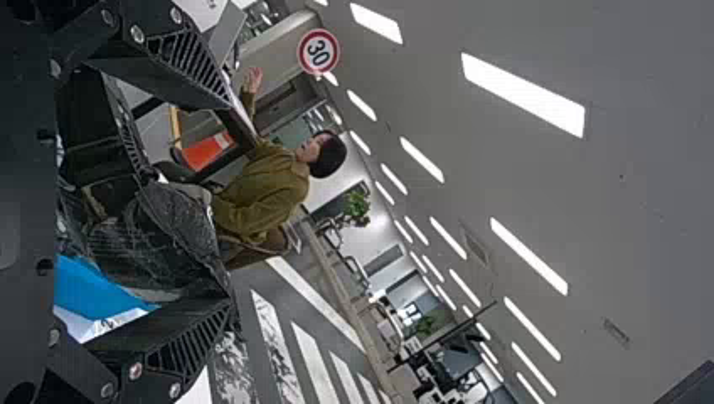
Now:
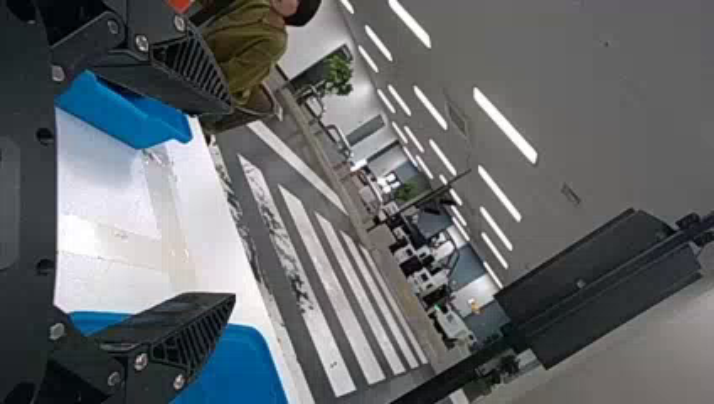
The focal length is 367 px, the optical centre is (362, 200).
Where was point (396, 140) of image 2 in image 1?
[415, 269]
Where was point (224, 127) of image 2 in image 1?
[240, 263]
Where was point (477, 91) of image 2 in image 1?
[494, 221]
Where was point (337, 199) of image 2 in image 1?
[354, 335]
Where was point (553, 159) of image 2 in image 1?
[586, 290]
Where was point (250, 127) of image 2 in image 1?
[268, 262]
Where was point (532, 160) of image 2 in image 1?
[563, 292]
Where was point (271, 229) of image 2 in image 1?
[280, 376]
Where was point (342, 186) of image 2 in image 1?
[360, 320]
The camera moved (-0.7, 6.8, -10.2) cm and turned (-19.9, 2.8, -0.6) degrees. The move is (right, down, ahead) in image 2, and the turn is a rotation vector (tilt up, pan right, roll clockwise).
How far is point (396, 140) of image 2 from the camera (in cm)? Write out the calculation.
Match in image 1: (415, 269)
Lens distortion: small
Without the rotation = (415, 269) rotated by (19.9, -2.8, 0.6) degrees = (396, 141)
Shift in y = 141 − 140 = 1 px, too small to triangulate
Depth ≈ 747.7 cm
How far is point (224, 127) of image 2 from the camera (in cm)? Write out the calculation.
Match in image 1: (240, 263)
Lens distortion: small
Without the rotation = (240, 263) rotated by (19.9, -2.8, 0.6) degrees = (219, 133)
Shift in y = 133 − 127 = 6 px, too small to triangulate
Depth ≈ 189.5 cm
